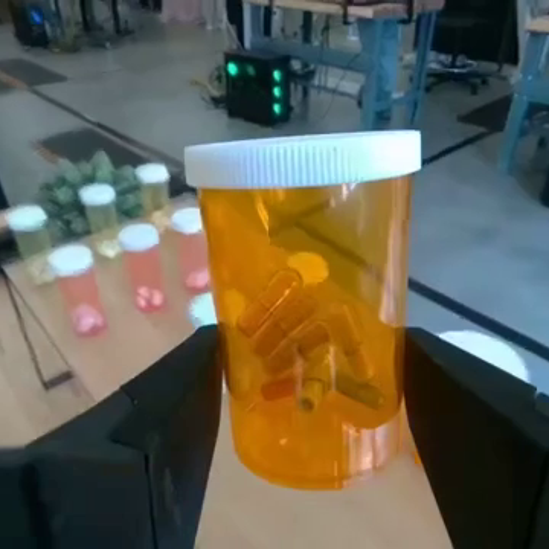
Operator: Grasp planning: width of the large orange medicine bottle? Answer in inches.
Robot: 1.5
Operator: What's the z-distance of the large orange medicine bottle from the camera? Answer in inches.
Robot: 3.5
